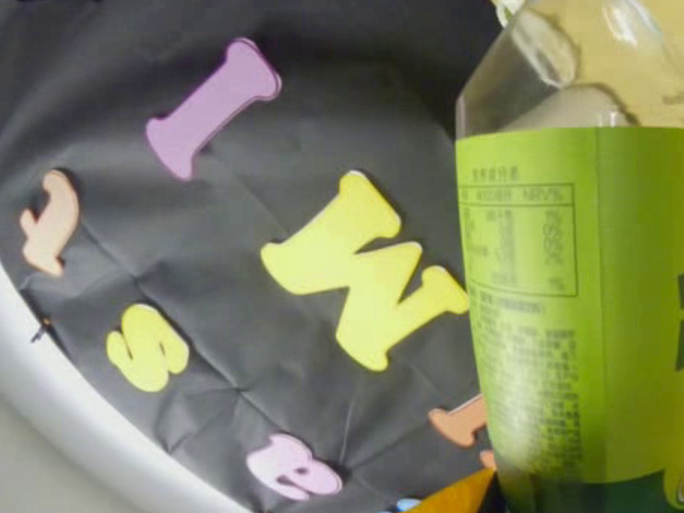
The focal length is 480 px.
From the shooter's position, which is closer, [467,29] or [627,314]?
[627,314]

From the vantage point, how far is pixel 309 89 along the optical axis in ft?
2.719

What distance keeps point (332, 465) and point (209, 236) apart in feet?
2.250

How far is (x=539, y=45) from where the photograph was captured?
3.22 inches

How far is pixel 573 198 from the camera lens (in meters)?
0.077

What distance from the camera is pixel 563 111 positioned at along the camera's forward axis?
77 millimetres

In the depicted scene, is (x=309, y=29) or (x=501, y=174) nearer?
(x=501, y=174)

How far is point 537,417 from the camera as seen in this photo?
0.091 m

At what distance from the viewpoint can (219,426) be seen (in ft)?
3.926

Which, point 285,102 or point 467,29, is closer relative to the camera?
point 467,29

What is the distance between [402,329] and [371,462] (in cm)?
45.0

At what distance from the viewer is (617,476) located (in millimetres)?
84

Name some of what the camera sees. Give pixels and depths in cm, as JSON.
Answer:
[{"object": "bottle", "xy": [590, 320], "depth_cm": 7.9}]

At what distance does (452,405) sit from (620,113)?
100.8 centimetres

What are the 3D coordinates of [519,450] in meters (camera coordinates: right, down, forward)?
(0.037, 0.052, 0.099)

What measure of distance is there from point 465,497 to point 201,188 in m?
0.940

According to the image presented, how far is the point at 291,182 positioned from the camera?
0.900 m

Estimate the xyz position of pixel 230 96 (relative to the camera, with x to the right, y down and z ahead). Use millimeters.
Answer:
(-255, -332, 880)
